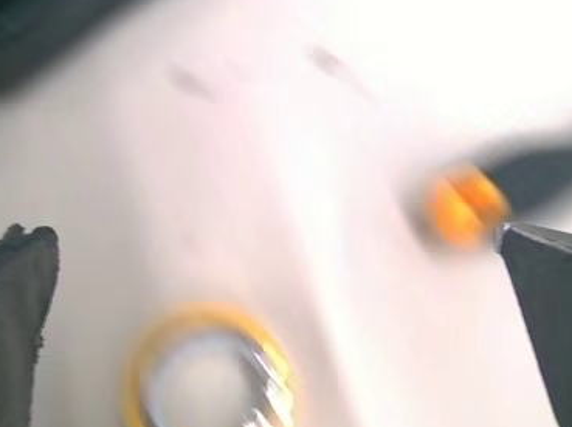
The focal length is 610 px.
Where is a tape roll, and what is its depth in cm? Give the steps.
Location: (208, 395)
Edges: (123, 395), (295, 395)
Span in the image = 295 - 123 = 172 px
Real span ≈ 4.7 cm
Distance from the camera = focal length × real span / span in the image = 610 × 4.7 / 172 = 16.7 cm
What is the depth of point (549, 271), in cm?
8.5
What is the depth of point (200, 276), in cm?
18.5
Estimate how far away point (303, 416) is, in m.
0.168
